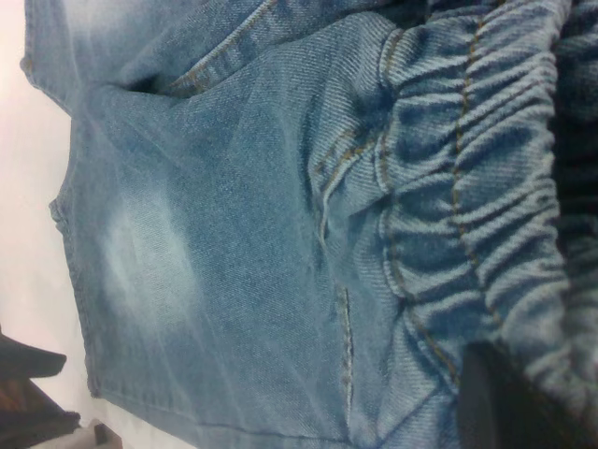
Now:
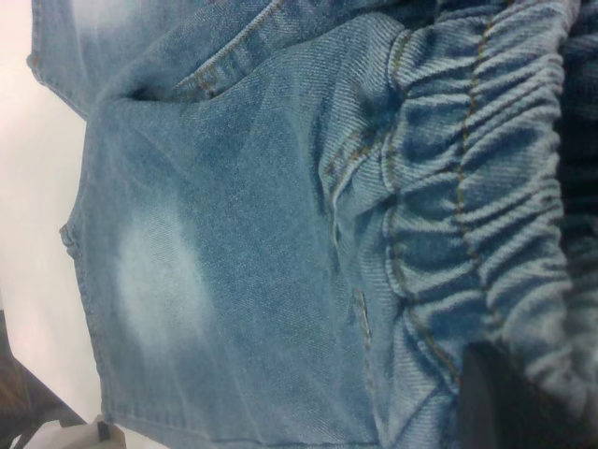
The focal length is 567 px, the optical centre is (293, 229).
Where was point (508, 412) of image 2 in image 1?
on the gripper
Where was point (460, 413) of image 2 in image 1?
on the gripper
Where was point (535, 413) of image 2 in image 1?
on the gripper
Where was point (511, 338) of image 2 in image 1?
moved
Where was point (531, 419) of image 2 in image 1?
on the gripper
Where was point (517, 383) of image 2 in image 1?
on the gripper
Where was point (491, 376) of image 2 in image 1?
on the gripper
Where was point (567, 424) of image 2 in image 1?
on the gripper
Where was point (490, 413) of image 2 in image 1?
on the gripper
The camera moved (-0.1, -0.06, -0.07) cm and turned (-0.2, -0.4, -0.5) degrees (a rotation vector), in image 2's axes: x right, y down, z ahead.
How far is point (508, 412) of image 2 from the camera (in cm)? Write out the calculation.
Match in image 1: it moves with the camera, so can't triangulate
Estimated depth ≈ 9.4 cm
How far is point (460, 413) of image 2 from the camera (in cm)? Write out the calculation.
Match in image 1: it moves with the camera, so can't triangulate
Estimated depth ≈ 11.9 cm
